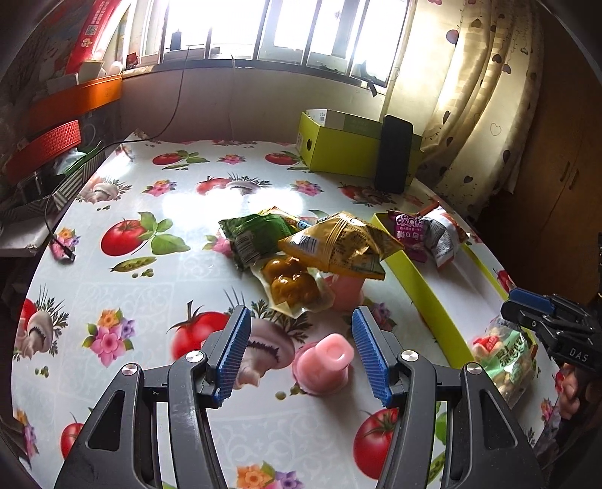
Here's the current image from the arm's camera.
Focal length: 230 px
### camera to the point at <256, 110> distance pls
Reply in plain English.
From the viewpoint of this photo, the point at <256, 110> is 22.3 in away.

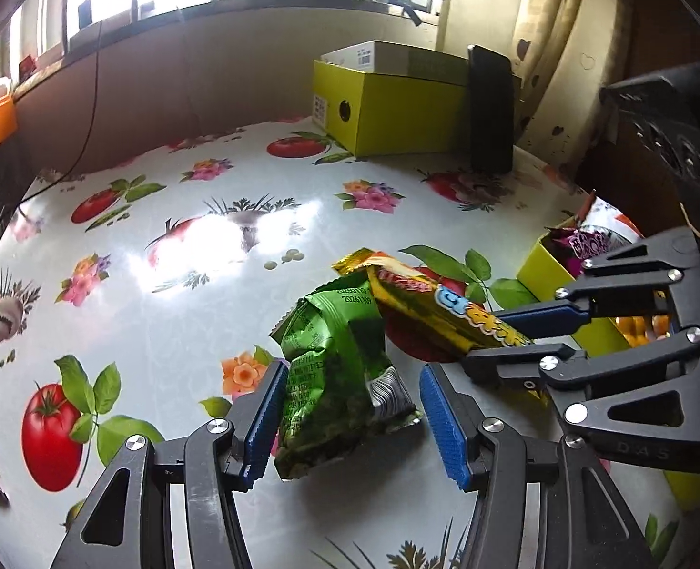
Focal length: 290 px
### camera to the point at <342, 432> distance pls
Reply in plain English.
From the viewpoint of this photo, the point at <342, 432> is 3.8 in away.

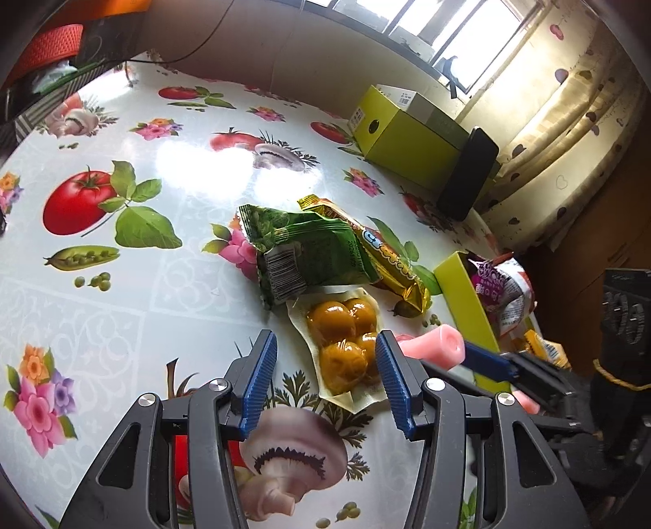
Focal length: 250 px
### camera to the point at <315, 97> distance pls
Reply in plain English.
From the viewpoint of this photo, the point at <315, 97> is 18.6 in away.

